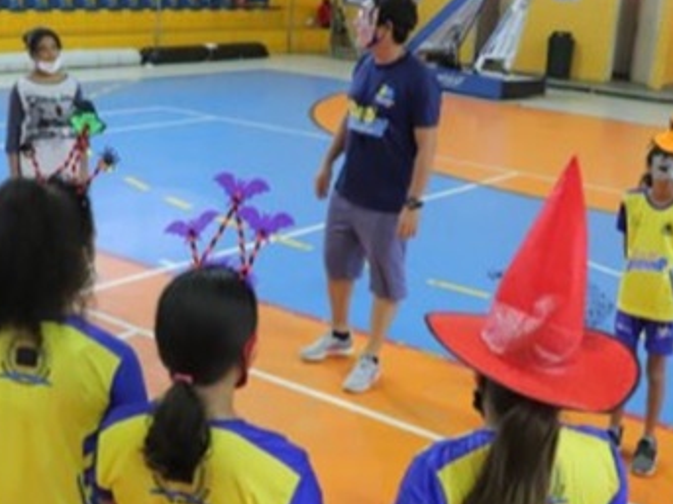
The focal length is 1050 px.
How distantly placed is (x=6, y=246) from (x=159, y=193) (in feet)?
25.9

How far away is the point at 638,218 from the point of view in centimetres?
507

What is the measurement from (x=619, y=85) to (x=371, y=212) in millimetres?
17246

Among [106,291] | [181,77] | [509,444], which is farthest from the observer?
[181,77]

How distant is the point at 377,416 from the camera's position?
5.73m

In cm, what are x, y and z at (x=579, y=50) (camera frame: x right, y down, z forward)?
(502, -417, 2200)

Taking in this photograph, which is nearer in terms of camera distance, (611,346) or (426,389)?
(611,346)

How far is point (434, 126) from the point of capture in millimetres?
5774

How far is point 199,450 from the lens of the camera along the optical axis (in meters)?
2.05

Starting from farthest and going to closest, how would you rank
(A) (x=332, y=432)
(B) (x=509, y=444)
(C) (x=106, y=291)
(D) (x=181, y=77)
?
(D) (x=181, y=77) > (C) (x=106, y=291) > (A) (x=332, y=432) > (B) (x=509, y=444)

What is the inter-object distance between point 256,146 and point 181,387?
35.6 ft

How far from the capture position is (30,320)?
2.45 meters

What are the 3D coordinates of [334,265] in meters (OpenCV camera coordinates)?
(-0.01, 0.08, 6.37)

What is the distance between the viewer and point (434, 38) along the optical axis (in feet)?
63.1

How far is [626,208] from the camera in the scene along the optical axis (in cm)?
515

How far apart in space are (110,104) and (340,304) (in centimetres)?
954

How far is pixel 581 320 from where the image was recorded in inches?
84.4

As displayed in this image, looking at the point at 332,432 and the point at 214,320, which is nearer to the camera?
the point at 214,320

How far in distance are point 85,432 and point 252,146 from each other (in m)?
10.4

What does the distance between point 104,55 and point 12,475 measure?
17248 millimetres

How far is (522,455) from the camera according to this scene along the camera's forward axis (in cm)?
207

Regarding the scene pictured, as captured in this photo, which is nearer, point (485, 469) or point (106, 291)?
point (485, 469)

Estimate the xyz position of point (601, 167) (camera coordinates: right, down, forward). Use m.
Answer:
(3.29, -1.05, 13.21)
